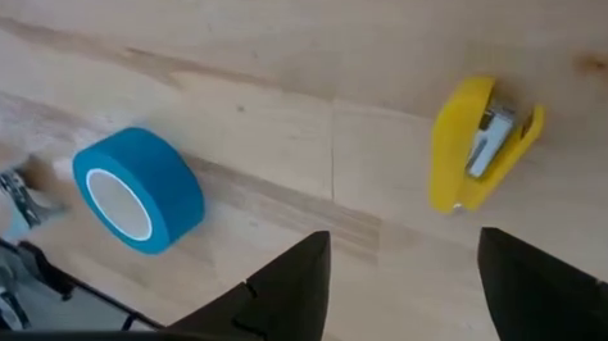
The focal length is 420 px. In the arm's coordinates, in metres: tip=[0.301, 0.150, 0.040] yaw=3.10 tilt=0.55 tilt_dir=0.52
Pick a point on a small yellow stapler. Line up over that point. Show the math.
Small yellow stapler: at (482, 141)
Where the gripper would land: (436, 193)
Error right in the image ~ 0.010 m
Error up in the image ~ 0.019 m
Image right, in the arm's axes = (cos(yaw), sin(yaw)) = (cos(3.10), sin(3.10)) = (-0.999, 0.042)
Image up, in the arm's axes = (-sin(yaw), cos(yaw)) = (-0.042, -0.999)
Move = error right * image right + error up * image up = 0.010 * (-0.999, 0.042) + 0.019 * (-0.042, -0.999) = (-0.011, -0.019) m
Goal = tip + move = (0.301, 0.150) + (-0.011, -0.019) = (0.290, 0.131) m
Distance to move = sqrt((-0.011)**2 + (-0.019)**2) = 0.022 m
Lined up before the move (within 0.02 m)? 0.022 >= 0.02, so no
